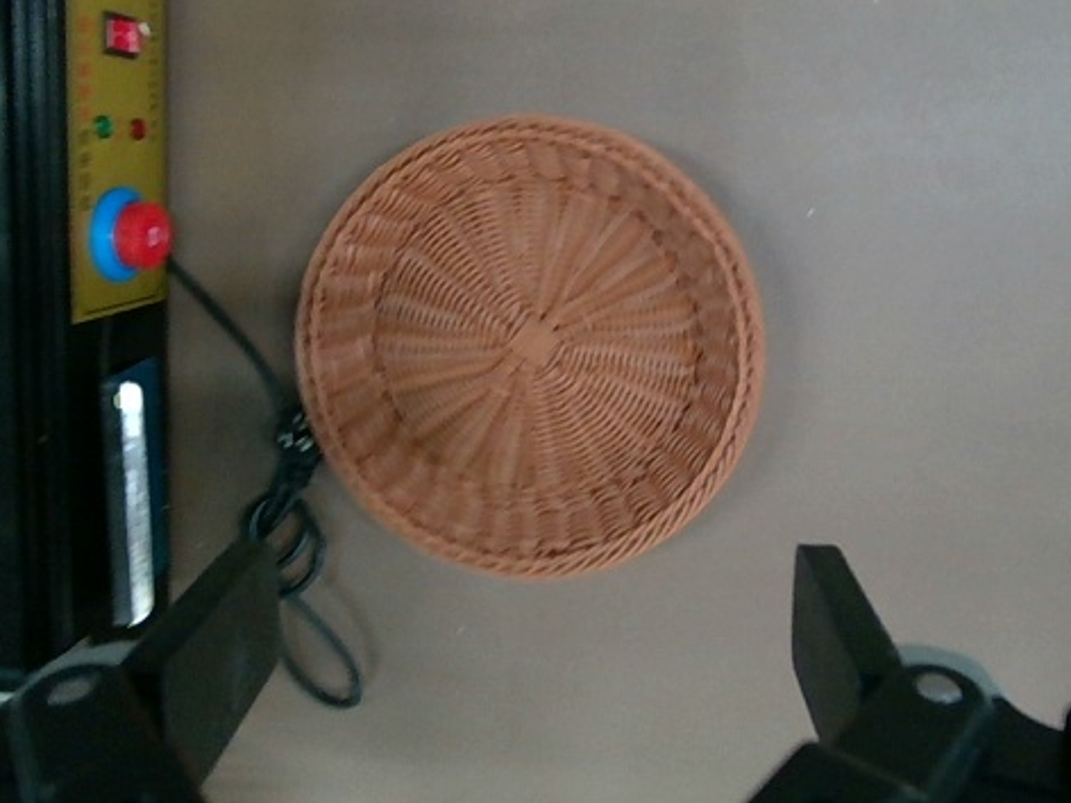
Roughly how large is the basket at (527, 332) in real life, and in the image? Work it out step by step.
Actual size ≈ 29.0 cm
Edges: (298, 345), (763, 345)
Size in the image = 763 − 298 = 465 px
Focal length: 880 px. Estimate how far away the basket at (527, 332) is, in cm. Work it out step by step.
Distance from the camera = focal length × actual size ÷ size in the image = 880 × 29.0 ÷ 465 = 54.9 cm
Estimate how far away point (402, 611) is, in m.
0.63
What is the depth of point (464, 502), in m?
0.59
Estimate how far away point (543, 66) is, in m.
0.58
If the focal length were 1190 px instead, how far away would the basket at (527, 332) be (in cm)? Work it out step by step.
Distance from the camera = focal length × actual size ÷ size in the image = 1190 × 29.0 ÷ 465 = 74.2 cm
